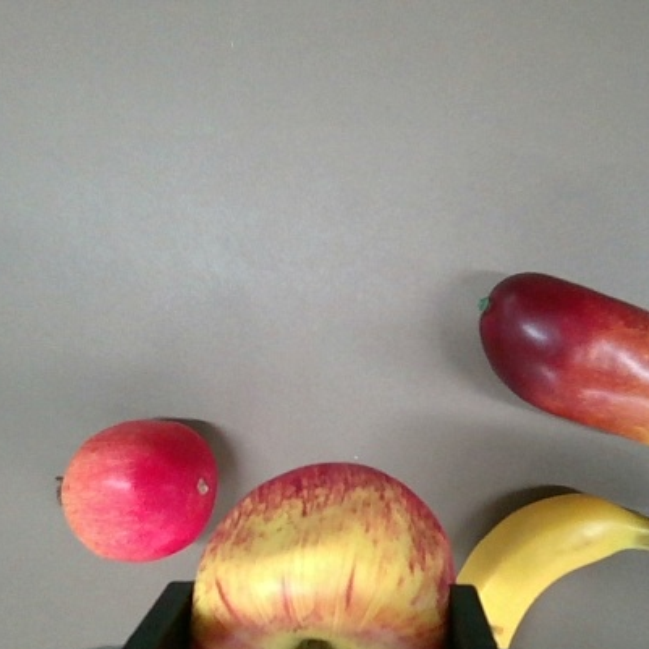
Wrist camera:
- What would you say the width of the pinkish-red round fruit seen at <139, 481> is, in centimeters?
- It measures about 7.7 centimeters.
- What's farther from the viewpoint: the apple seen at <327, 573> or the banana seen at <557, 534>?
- Farther: the banana
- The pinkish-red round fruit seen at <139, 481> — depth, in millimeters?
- The camera is 306 millimeters from the pinkish-red round fruit seen at <139, 481>.
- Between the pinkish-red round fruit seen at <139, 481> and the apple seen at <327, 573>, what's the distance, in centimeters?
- About 20.2 centimeters.
